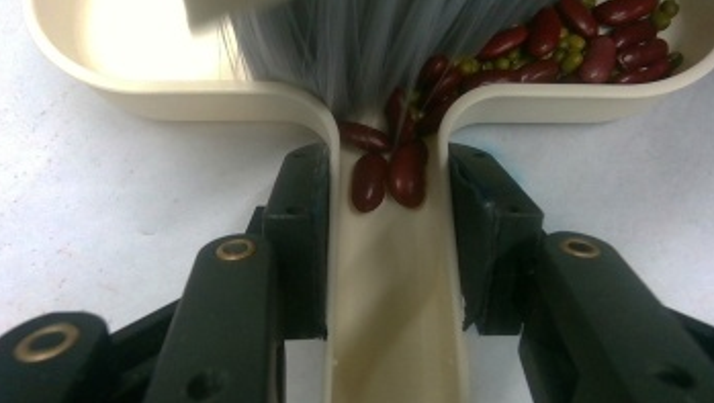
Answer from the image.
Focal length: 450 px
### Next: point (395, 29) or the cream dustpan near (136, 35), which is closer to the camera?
point (395, 29)

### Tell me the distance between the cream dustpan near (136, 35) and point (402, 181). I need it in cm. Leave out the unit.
8.0

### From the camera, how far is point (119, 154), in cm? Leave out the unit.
12.4

